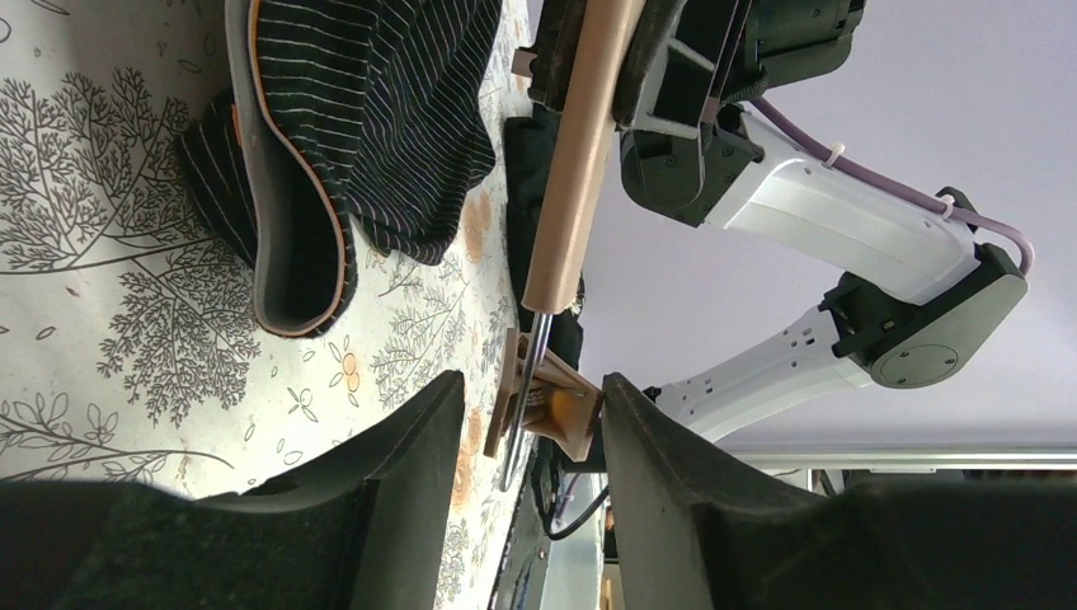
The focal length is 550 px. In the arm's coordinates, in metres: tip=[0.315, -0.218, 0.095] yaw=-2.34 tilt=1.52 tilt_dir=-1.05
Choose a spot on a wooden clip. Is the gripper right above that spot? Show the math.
Wooden clip: at (567, 399)
Going straight down, the gripper lands at: (524, 382)
Gap right in the image ≈ 0.011 m
Gap up in the image ≈ -0.002 m
Image right, in the arm's axes = (cos(yaw), sin(yaw)) = (cos(-2.34), sin(-2.34)) = (-0.696, -0.718)
Image up, in the arm's axes = (-sin(yaw), cos(yaw)) = (0.718, -0.696)
Move = gap right × image right + gap up × image up = 0.011 × (-0.696, -0.718) + (-0.002) × (0.718, -0.696) = (-0.009, -0.007) m
Target = tip + move = (0.315, -0.218) + (-0.009, -0.007) = (0.306, -0.225) m
Distance to move = √((-0.009)² + (-0.007)²) = 0.011 m
Lined up (within 0.02 m)? 0.011 < 0.02, so yes
